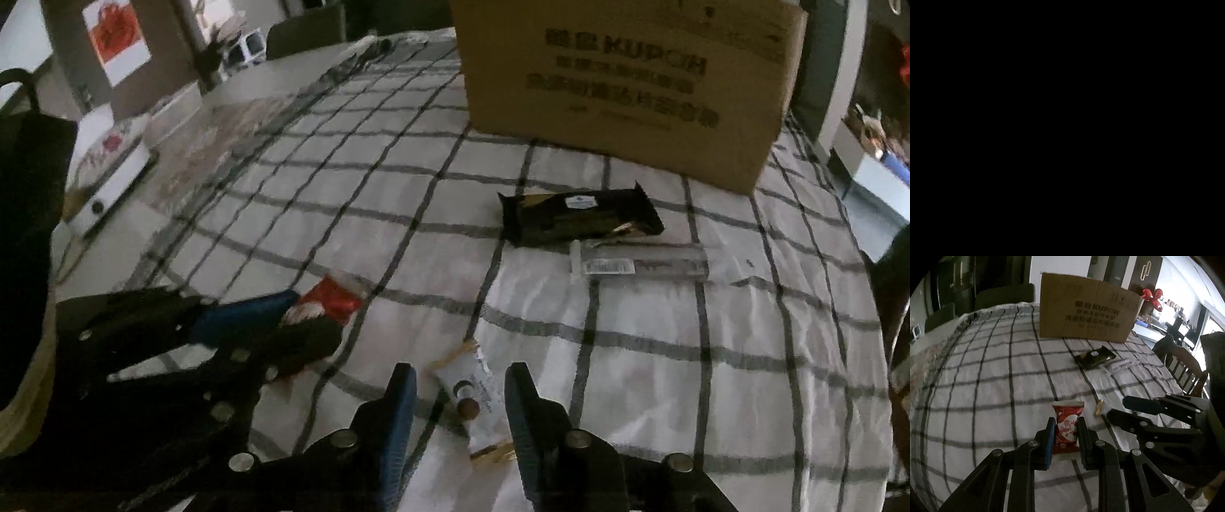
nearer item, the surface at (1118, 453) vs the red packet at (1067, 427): surface at (1118, 453)
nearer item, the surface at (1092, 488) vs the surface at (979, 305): surface at (1092, 488)
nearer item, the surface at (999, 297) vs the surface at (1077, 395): surface at (1077, 395)
